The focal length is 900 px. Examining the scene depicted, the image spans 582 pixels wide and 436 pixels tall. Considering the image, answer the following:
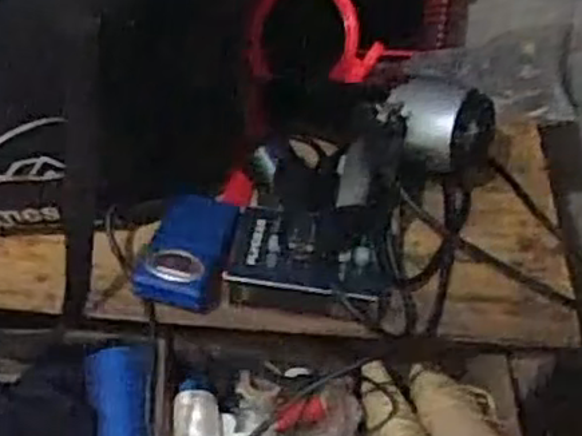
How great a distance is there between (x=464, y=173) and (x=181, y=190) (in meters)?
0.268

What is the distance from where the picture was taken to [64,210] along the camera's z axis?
29.75 inches

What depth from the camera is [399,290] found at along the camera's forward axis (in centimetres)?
75.4

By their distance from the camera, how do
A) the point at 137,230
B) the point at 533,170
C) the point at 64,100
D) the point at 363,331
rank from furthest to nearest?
the point at 533,170, the point at 137,230, the point at 363,331, the point at 64,100

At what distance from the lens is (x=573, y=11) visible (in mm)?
1016

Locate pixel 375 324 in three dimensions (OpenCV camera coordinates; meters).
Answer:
(0.067, 0.087, 0.738)

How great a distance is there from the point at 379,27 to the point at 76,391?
19.58 inches

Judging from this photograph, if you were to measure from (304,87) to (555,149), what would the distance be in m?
0.374

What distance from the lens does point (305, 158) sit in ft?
2.914

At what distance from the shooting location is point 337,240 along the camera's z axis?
2.470 feet

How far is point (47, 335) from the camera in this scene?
813mm

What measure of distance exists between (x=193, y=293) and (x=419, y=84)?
281mm

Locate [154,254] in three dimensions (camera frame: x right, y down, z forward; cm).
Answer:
(-11.6, 3.1, 74.9)

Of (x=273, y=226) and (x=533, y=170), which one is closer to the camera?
(x=273, y=226)

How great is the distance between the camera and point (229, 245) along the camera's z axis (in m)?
0.752

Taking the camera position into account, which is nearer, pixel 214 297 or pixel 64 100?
pixel 64 100

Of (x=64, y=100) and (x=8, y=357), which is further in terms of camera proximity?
(x=8, y=357)

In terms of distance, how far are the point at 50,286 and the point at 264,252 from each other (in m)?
0.191

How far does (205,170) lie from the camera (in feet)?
2.594

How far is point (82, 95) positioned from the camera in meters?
0.673

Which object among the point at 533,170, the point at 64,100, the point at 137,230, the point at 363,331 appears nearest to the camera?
the point at 64,100

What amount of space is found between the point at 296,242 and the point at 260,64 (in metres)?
0.262

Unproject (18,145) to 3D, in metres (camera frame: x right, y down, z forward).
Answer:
(-0.213, -0.057, 0.684)
